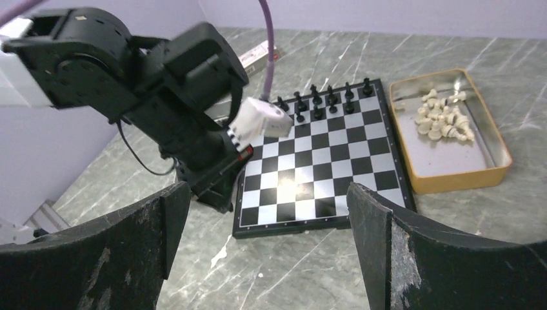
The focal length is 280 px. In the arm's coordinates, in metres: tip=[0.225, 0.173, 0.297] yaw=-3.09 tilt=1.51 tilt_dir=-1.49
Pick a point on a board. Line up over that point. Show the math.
Board: pixel (337, 151)
Spot straight below the gripper: (344, 291)
Error right in the image: about 0.017 m, ignoring height (the point only appears left of the landing spot because of the viewpoint)
Error up in the image: about 0.214 m
Image right, in the arm's axes = (cos(yaw), sin(yaw)) = (cos(-3.09), sin(-3.09)) = (-0.999, -0.052)
Image up, in the arm's axes = (-sin(yaw), cos(yaw)) = (0.052, -0.999)
Move = error right * image right + error up * image up = 0.017 * (-0.999, -0.052) + 0.214 * (0.052, -0.999) = (-0.006, -0.215) m
Target = tip + move = (0.225, 0.173) + (-0.006, -0.215) = (0.219, -0.042) m
Distance to move = sqrt((-0.006)^2 + (-0.215)^2) = 0.215 m
Lined up to begin with (within 0.02 m)? 0.215 >= 0.02, so no
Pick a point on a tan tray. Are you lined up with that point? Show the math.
Tan tray: pixel (451, 165)
Spot straight below the gripper: (344, 291)
Error right in the image: about 0.180 m
Error up in the image: about 0.161 m
Image right, in the arm's axes = (cos(yaw), sin(yaw)) = (cos(-3.09), sin(-3.09)) = (-0.999, -0.052)
Image up, in the arm's axes = (-sin(yaw), cos(yaw)) = (0.052, -0.999)
Move = error right * image right + error up * image up = 0.180 * (-0.999, -0.052) + 0.161 * (0.052, -0.999) = (-0.171, -0.170) m
Target = tip + move = (0.225, 0.173) + (-0.171, -0.170) = (0.054, 0.003) m
Distance to move = sqrt((-0.171)^2 + (-0.170)^2) = 0.241 m
Lined up (within 0.02 m)? 0.241 >= 0.02, so no
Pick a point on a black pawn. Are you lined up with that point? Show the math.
Black pawn: pixel (316, 100)
Spot straight below the gripper: (344, 291)
Error right in the image: about -0.008 m
Error up in the image: about 0.339 m
Image right, in the arm's axes = (cos(yaw), sin(yaw)) = (cos(-3.09), sin(-3.09)) = (-0.999, -0.052)
Image up, in the arm's axes = (-sin(yaw), cos(yaw)) = (0.052, -0.999)
Move = error right * image right + error up * image up = -0.008 * (-0.999, -0.052) + 0.339 * (0.052, -0.999) = (0.026, -0.338) m
Target = tip + move = (0.225, 0.173) + (0.026, -0.338) = (0.251, -0.165) m
Distance to move = sqrt(0.026^2 + (-0.338)^2) = 0.339 m
Lined up (within 0.02 m)? 0.339 >= 0.02, so no
